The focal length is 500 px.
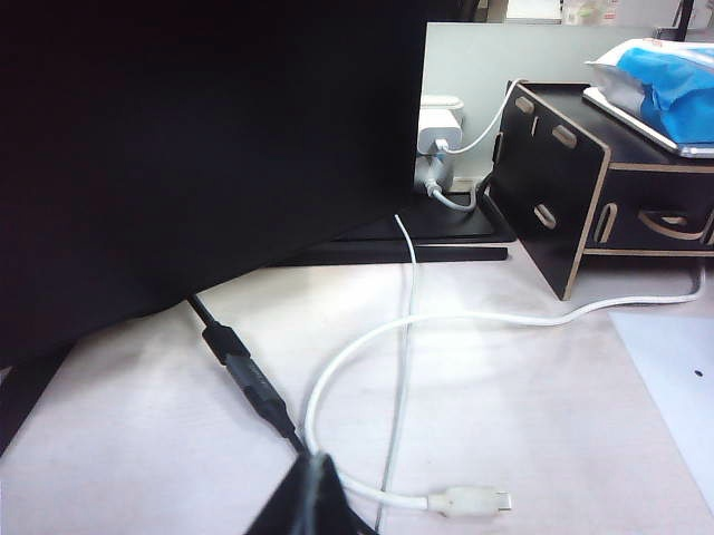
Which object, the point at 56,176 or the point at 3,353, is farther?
the point at 3,353

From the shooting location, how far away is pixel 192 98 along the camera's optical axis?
257mm

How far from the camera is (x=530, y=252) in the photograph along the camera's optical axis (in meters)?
0.442

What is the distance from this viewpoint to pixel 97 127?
0.772ft

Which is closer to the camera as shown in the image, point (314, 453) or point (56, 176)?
point (56, 176)

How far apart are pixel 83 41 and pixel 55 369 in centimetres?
19.6

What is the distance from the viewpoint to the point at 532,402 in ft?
0.984

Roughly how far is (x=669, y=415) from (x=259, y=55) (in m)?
0.307

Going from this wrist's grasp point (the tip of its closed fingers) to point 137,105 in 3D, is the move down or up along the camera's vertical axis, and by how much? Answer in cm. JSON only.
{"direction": "up", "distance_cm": 11.6}

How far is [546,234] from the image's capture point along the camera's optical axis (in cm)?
41.0

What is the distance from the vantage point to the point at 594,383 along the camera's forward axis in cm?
31.4

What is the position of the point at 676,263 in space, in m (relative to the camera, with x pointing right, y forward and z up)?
(0.268, 0.439, 0.005)

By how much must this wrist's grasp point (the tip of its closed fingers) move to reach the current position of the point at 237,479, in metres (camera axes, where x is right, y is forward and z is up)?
(-0.054, 0.155, -0.066)

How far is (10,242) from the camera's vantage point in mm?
235

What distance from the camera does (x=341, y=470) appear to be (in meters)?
0.257

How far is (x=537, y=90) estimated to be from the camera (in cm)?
47.6

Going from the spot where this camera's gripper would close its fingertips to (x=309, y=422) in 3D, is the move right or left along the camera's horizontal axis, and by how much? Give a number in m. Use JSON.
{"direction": "left", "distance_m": 0.022}

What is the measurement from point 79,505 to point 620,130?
418 mm

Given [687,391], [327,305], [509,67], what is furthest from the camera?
[509,67]

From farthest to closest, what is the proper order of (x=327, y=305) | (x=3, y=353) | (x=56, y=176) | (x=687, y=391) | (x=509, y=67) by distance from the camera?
(x=509, y=67), (x=327, y=305), (x=687, y=391), (x=3, y=353), (x=56, y=176)

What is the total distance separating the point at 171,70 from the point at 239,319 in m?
0.173

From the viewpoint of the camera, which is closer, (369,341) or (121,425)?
(121,425)

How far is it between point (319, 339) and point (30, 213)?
0.179 m

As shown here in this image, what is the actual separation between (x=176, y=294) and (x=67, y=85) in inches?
5.25

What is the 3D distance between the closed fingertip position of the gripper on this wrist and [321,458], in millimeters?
178

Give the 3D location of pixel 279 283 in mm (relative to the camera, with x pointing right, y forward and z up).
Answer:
(-68, 397, -12)

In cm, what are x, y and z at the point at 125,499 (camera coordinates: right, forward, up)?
(-11.3, 23.9, -10.9)
